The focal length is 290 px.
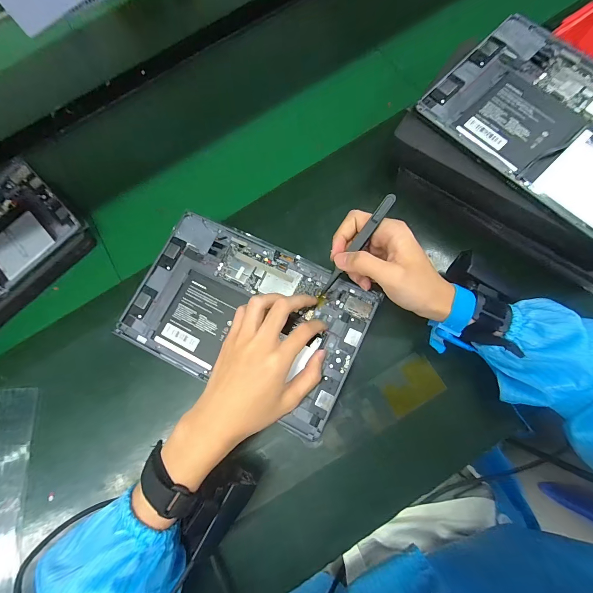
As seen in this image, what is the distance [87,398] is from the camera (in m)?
0.347

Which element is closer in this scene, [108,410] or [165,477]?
[165,477]

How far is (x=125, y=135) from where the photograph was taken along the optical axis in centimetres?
48.9

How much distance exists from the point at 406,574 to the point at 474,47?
551 millimetres

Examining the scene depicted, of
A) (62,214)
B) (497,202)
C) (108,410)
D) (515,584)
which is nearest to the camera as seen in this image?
(515,584)

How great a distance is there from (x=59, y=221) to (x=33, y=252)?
5.1cm

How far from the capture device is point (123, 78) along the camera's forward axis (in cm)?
48.0

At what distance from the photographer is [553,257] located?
1.037 feet

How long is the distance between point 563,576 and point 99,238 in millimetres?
582

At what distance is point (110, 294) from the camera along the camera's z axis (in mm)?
380

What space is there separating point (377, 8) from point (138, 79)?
1.441 feet

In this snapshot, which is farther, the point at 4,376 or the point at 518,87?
the point at 4,376

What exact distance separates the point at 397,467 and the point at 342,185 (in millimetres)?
347

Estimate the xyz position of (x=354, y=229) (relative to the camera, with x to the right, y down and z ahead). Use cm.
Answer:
(5.4, -6.3, 27.2)

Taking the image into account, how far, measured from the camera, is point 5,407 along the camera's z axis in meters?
0.347

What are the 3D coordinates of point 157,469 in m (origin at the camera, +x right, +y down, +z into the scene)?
(-0.121, 0.150, 0.251)

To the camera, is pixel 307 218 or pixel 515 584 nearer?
pixel 515 584

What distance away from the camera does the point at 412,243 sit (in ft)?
0.857

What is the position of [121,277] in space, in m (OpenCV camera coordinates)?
(-0.236, -0.026, 0.390)

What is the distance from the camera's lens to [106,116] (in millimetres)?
483

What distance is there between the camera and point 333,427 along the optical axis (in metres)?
0.313

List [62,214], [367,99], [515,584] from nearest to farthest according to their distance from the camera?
[515,584] < [62,214] < [367,99]

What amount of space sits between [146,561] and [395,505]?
234 millimetres
